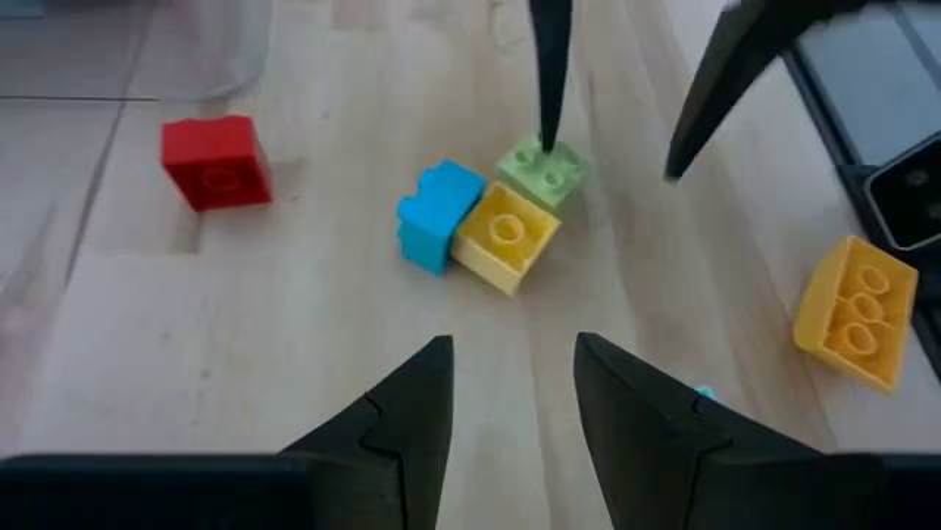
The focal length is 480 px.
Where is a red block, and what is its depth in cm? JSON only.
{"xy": [215, 159], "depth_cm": 17.4}
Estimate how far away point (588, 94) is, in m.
0.259
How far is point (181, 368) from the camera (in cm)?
16.9
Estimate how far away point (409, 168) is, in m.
0.221
